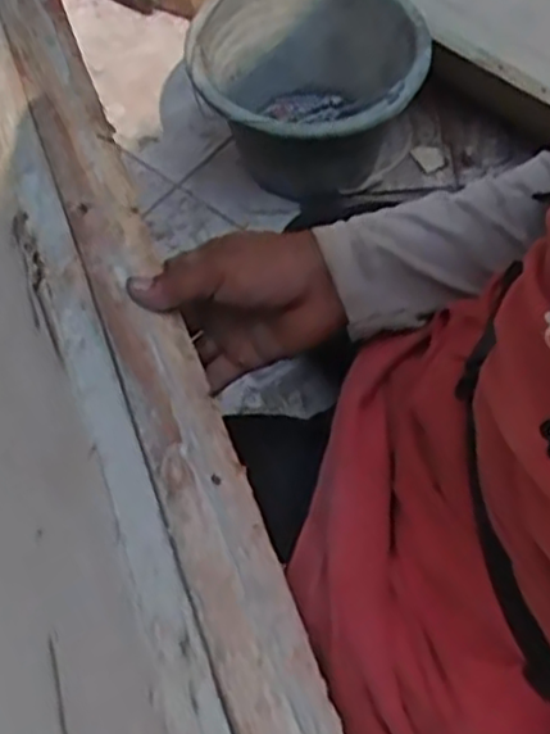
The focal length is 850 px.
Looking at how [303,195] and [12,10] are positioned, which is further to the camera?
[303,195]

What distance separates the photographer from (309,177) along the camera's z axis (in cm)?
98.3

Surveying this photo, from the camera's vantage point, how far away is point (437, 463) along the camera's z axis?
43.6cm

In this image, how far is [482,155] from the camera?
3.237 ft

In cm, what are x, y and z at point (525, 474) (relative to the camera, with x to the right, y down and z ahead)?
(10.2, 4.4, 33.8)

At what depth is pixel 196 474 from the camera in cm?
48.1

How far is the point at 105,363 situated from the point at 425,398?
184 millimetres

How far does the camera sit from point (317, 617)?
48.2 centimetres

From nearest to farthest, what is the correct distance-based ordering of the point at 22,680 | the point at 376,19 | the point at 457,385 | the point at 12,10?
the point at 457,385, the point at 22,680, the point at 12,10, the point at 376,19

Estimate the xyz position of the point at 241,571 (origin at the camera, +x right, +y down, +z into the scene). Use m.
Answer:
(-0.017, 0.109, 0.455)

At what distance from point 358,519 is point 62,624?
0.607 ft

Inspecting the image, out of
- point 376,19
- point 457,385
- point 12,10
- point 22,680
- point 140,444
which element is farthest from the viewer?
point 376,19

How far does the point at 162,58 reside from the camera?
112.1cm

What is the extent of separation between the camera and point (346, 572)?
484 mm

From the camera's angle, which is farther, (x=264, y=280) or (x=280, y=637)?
(x=264, y=280)

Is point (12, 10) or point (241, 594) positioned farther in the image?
point (12, 10)

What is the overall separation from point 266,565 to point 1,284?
10.65 inches

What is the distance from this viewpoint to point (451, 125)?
997 millimetres

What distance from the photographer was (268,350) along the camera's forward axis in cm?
53.5

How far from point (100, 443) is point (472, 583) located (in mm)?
212

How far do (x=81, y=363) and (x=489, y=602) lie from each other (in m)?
0.261

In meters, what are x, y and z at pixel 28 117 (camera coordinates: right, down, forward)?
(-0.164, -0.168, 0.594)

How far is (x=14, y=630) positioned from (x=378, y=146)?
26.43 inches
